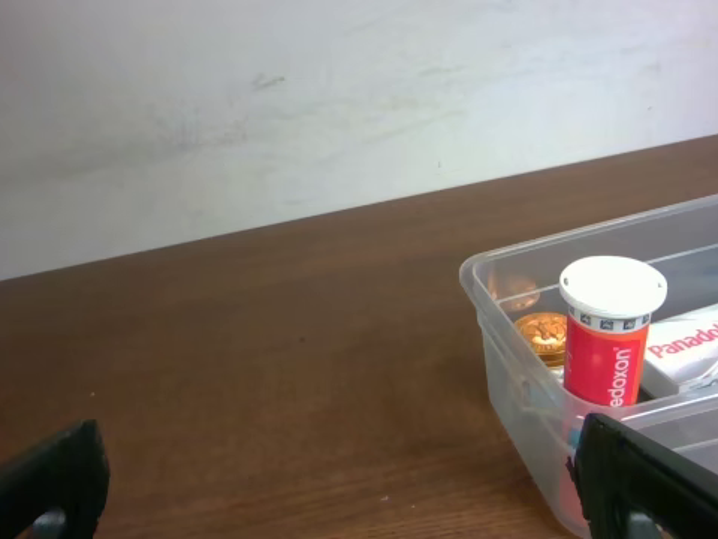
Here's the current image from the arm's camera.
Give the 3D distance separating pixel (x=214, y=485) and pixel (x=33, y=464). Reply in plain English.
24.8 cm

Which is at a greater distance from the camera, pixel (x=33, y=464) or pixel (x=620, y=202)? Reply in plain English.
Pixel (x=620, y=202) is farther.

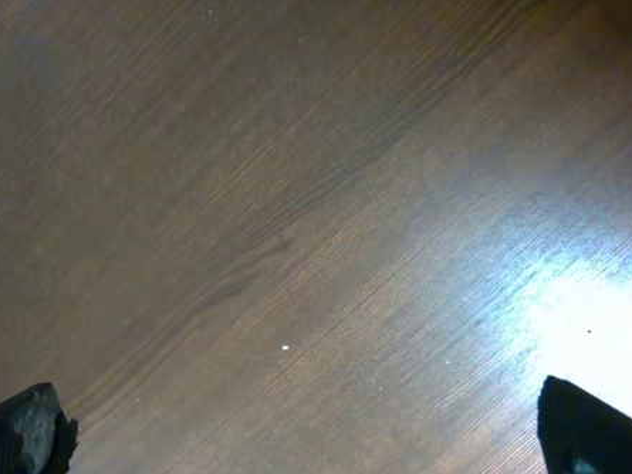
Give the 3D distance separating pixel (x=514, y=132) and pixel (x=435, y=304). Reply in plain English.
14.6 cm

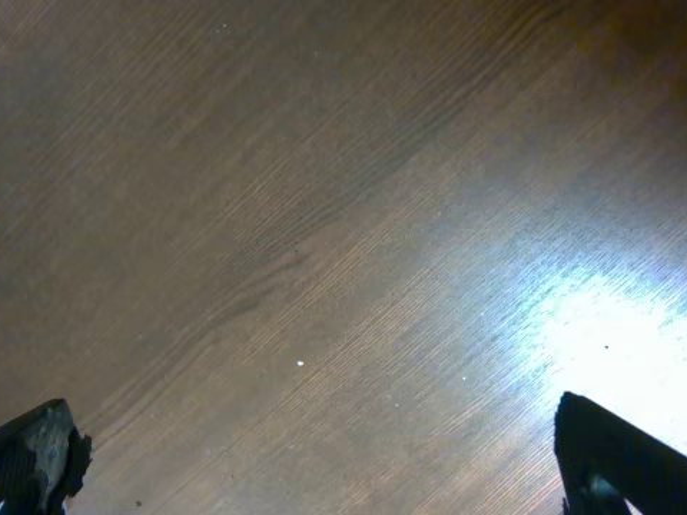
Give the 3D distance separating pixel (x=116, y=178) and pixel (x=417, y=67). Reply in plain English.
24.5 cm

